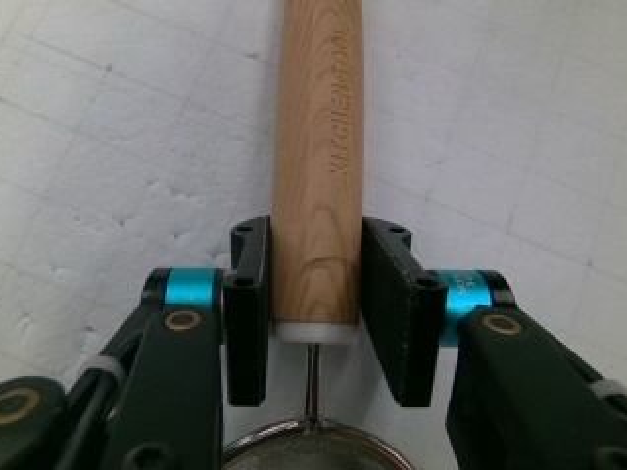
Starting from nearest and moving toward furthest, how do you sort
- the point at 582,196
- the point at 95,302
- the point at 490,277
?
the point at 490,277 < the point at 95,302 < the point at 582,196

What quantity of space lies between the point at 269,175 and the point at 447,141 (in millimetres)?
51

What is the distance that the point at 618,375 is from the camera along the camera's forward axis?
0.117 m

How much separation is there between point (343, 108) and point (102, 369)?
2.57 inches

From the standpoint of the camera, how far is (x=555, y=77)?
0.428 ft

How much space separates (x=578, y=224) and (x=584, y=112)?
3.4 centimetres

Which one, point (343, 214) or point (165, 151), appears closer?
point (343, 214)

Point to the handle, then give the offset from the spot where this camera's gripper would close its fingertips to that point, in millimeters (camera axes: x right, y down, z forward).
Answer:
(318,177), offset (1, -18, -30)

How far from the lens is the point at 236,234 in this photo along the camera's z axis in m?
0.088

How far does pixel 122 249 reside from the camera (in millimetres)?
105

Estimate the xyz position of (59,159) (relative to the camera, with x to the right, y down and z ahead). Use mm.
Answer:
(-67, -20, 106)

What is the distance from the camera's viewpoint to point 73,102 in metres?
0.109

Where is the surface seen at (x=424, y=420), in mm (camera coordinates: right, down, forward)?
(27, 45, 107)

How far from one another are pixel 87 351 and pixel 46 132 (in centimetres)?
5.9

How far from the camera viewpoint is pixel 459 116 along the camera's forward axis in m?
0.124

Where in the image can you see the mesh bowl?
[316,459]

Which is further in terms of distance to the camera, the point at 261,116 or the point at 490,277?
the point at 261,116

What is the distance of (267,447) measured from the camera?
87 mm

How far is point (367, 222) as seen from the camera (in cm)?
9.0
